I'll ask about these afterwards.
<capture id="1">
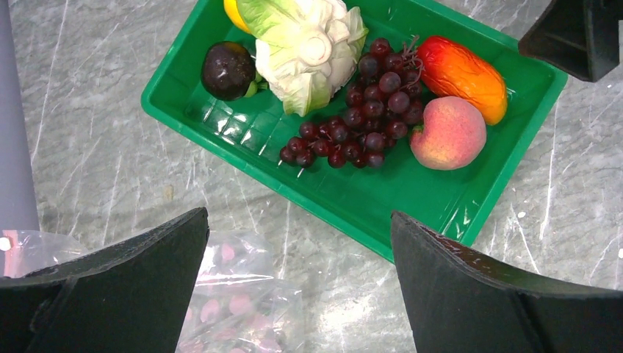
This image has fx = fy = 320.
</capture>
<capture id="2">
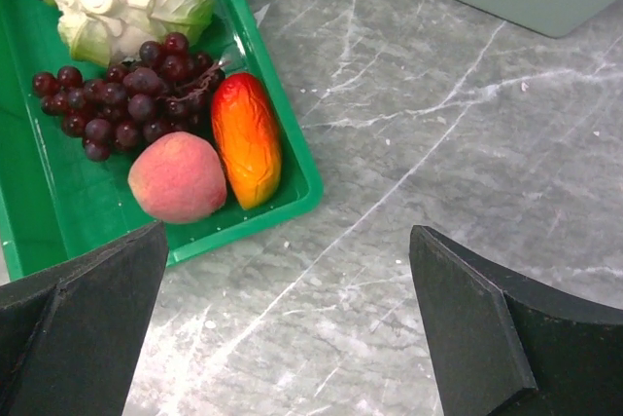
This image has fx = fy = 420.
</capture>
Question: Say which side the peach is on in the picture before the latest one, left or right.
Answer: right

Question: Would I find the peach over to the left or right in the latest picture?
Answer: left

